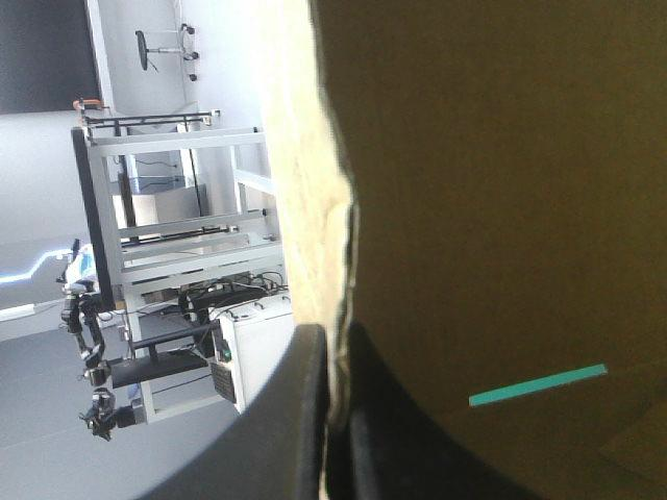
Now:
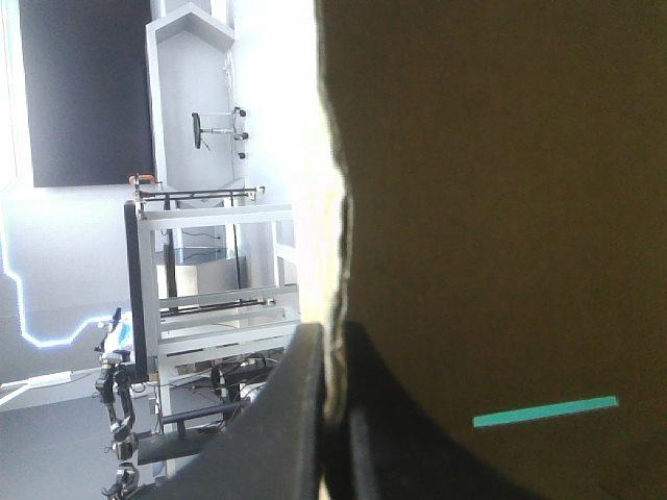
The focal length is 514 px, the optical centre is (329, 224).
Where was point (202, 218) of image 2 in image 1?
[155, 143]
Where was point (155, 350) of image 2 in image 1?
[119, 279]
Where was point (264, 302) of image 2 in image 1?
[227, 229]
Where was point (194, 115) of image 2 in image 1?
[138, 33]
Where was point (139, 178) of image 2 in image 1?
[84, 103]
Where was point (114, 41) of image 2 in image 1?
out of view
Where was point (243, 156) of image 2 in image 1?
[194, 78]
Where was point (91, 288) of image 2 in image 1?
[45, 220]
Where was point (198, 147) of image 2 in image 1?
[145, 68]
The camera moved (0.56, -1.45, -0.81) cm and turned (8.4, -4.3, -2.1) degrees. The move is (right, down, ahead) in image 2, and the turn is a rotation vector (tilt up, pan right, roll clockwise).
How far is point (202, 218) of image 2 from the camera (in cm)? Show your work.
Same point in image 1: (155, 143)
Lens distortion: small
Without the rotation = (155, 143) rotated by (-8.4, 4.3, 2.1) degrees = (201, 215)
Disparity in y = 215 - 218 = -3 px, too small to triangulate
Estimated depth ≈ 296.4 cm
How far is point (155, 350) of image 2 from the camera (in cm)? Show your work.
Same point in image 1: (119, 279)
Lens distortion: small
Without the rotation = (119, 279) rotated by (-8.4, 4.3, 2.1) degrees = (155, 347)
Disparity in y = 347 - 350 = -3 px, too small to triangulate
Estimated depth ≈ 279.5 cm
